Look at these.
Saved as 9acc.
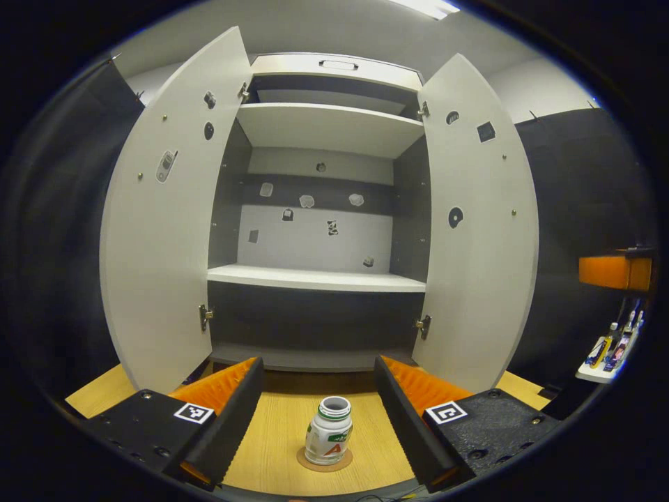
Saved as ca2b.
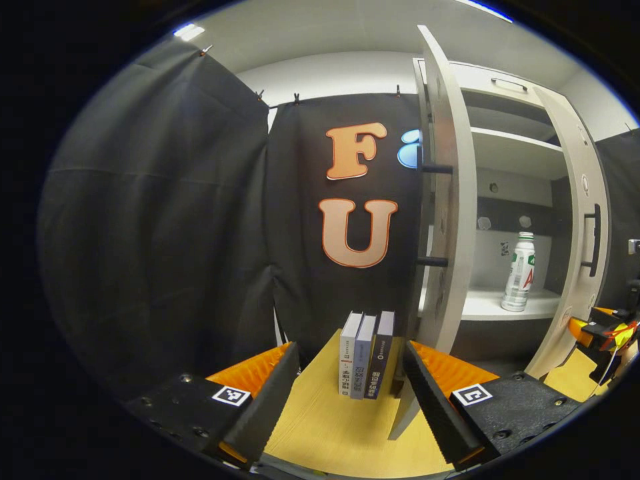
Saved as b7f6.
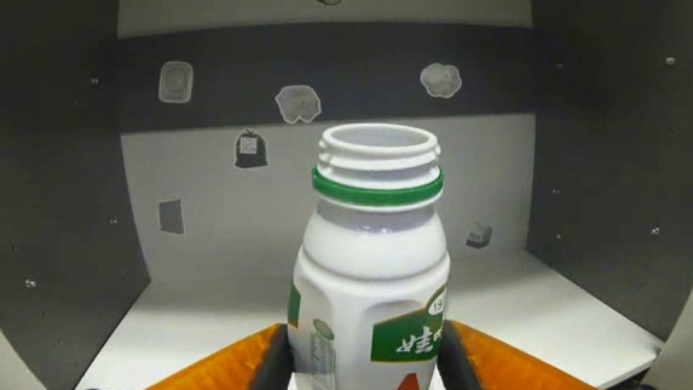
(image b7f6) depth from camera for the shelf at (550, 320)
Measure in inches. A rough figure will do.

The shelf at (550, 320) sits 13 inches from the camera.

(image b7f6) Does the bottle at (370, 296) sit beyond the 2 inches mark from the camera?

yes

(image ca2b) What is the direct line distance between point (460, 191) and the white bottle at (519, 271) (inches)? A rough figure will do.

Point (460, 191) and the white bottle at (519, 271) are 15 inches apart.

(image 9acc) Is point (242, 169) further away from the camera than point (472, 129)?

yes

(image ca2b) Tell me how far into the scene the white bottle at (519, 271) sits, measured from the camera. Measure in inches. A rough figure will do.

The white bottle at (519, 271) has a depth from the camera of 12 inches.

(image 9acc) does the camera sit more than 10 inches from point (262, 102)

yes

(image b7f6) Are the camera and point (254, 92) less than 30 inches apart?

yes

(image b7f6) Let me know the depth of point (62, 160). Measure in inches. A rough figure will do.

The camera depth at point (62, 160) is 10 inches.

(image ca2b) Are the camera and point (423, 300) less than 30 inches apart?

yes

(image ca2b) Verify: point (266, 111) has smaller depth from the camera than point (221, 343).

no

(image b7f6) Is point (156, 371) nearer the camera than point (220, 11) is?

yes

